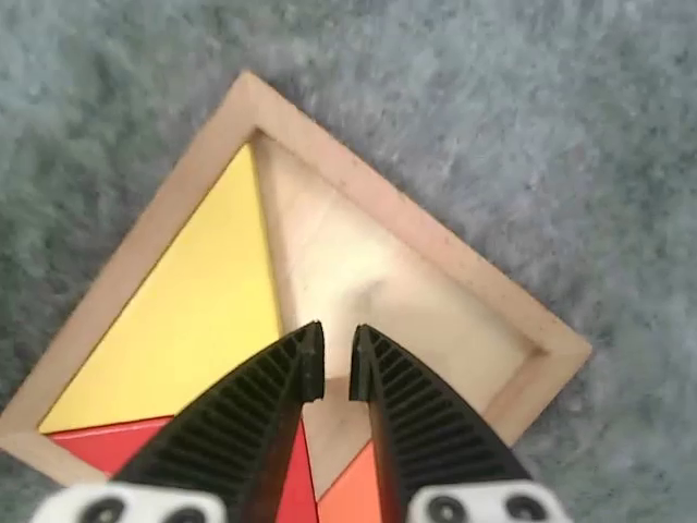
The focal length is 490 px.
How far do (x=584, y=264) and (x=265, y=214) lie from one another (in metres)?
0.094

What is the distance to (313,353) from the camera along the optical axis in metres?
0.114

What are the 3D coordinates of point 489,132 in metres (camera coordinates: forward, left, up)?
(0.138, -0.041, 0.034)

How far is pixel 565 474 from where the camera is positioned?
15.8cm

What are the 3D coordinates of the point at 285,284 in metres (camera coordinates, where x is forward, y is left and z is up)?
(0.142, 0.017, -0.008)

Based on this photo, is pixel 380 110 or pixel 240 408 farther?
pixel 380 110

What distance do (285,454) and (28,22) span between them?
12.4 centimetres

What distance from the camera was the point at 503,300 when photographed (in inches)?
5.54

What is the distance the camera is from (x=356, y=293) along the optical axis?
0.471 ft

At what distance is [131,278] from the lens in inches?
5.23

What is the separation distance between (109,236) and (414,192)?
85mm

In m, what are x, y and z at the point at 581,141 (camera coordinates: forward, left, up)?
(0.141, -0.067, 0.032)

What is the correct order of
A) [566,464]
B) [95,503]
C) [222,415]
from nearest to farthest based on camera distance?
[95,503] < [222,415] < [566,464]

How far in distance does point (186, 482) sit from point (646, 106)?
0.148 meters

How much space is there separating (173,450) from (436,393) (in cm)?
5.1

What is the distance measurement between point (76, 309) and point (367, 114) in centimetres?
9.5

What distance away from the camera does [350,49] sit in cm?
13.2

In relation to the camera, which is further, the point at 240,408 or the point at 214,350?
the point at 214,350

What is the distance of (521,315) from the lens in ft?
0.464

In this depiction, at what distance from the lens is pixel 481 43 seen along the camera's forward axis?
0.134 m

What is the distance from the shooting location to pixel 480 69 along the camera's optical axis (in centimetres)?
13.5

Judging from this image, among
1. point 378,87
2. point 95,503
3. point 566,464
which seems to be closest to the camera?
point 95,503

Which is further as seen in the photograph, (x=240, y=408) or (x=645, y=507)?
(x=645, y=507)
